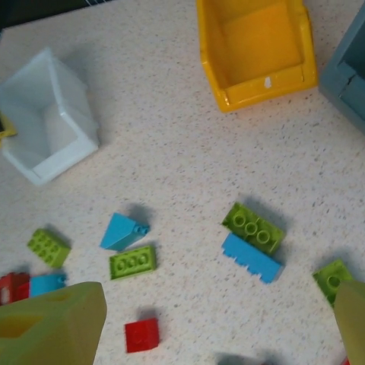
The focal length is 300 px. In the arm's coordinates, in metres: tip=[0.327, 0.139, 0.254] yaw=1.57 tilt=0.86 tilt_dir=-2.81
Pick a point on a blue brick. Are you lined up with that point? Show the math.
Blue brick: at (250, 258)
Spot straight below the gripper: (301, 290)
Gap right in the image ≈ -0.045 m
Gap up in the image ≈ 0.032 m
Image right, in the arm's axes = (cos(yaw), sin(yaw)) = (cos(1.57), sin(1.57)) = (0.001, 1.000)
Image up, in the arm's axes = (-sin(yaw), cos(yaw)) = (-1.000, 0.001)
Move = gap right × image right + gap up × image up = -0.045 × (0.001, 1.000) + 0.032 × (-1.000, 0.001) = (-0.032, -0.045) m
Target = tip + move = (0.327, 0.139) + (-0.032, -0.045) = (0.295, 0.094) m
Distance to move = √((-0.032)² + (-0.045)²) = 0.055 m
Lined up (within 0.02 m)? 0.055 ≥ 0.02, so no
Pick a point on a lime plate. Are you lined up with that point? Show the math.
Lime plate: at (132, 262)
Spot straight below the gripper: (301, 290)
Gap right in the image ≈ -0.206 m
Gap up in the image ≈ 0.036 m
Image right, in the arm's axes = (cos(yaw), sin(yaw)) = (cos(1.57), sin(1.57)) = (0.001, 1.000)
Image up, in the arm's axes = (-sin(yaw), cos(yaw)) = (-1.000, 0.001)
Move = gap right × image right + gap up × image up = -0.206 × (0.001, 1.000) + 0.036 × (-1.000, 0.001) = (-0.036, -0.206) m
Target = tip + move = (0.327, 0.139) + (-0.036, -0.206) = (0.291, -0.067) m
Distance to move = √((-0.036)² + (-0.206)²) = 0.209 m
Lined up (within 0.02 m)? 0.209 ≥ 0.02, so no
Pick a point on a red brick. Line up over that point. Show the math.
Red brick: at (142, 334)
Spot straight below the gripper: (301, 290)
Gap right in the image ≈ -0.176 m
Gap up in the image ≈ -0.046 m
Image right, in the arm's axes = (cos(yaw), sin(yaw)) = (cos(1.57), sin(1.57)) = (0.001, 1.000)
Image up, in the arm's axes = (-sin(yaw), cos(yaw)) = (-1.000, 0.001)
Move = gap right × image right + gap up × image up = -0.176 × (0.001, 1.000) + (-0.046) × (-1.000, 0.001) = (0.046, -0.176) m
Target = tip + move = (0.327, 0.139) + (0.046, -0.176) = (0.373, -0.037) m
Distance to move = √(0.046² + (-0.176)²) = 0.182 m
Lined up before the move (within 0.02 m)? 0.182 ≥ 0.02, so no
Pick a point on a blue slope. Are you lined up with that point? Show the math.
Blue slope: at (120, 232)
Spot straight below the gripper: (301, 290)
Gap right in the image ≈ -0.209 m
Gap up in the image ≈ 0.071 m
Image right, in the arm's axes = (cos(yaw), sin(yaw)) = (cos(1.57), sin(1.57)) = (0.001, 1.000)
Image up, in the arm's axes = (-sin(yaw), cos(yaw)) = (-1.000, 0.001)
Move = gap right × image right + gap up × image up = -0.209 × (0.001, 1.000) + 0.071 × (-1.000, 0.001) = (-0.071, -0.209) m
Target = tip + move = (0.327, 0.139) + (-0.071, -0.209) = (0.256, -0.070) m
Distance to move = √((-0.071)² + (-0.209)²) = 0.221 m
Lined up (within 0.02 m)? 0.221 ≥ 0.02, so no
